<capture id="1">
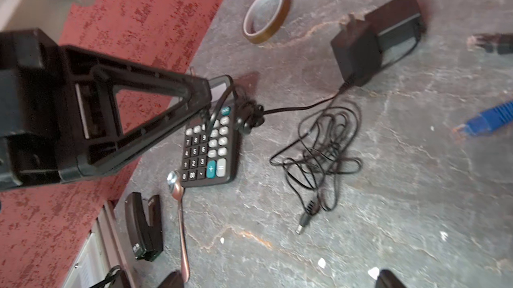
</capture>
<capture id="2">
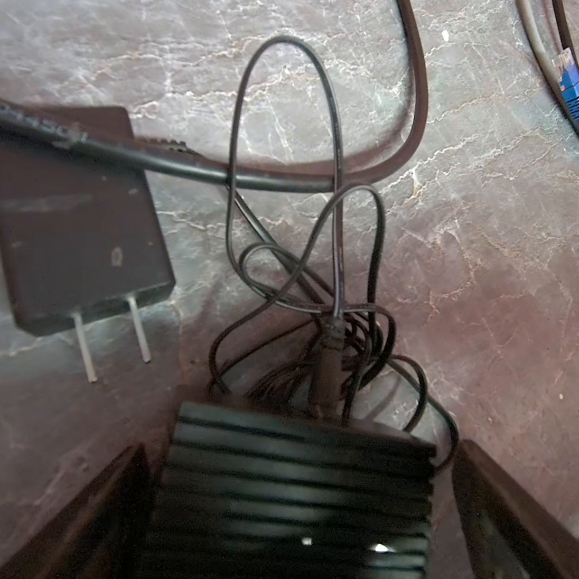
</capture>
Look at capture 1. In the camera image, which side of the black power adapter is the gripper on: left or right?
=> Left
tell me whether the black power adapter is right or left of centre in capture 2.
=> Left
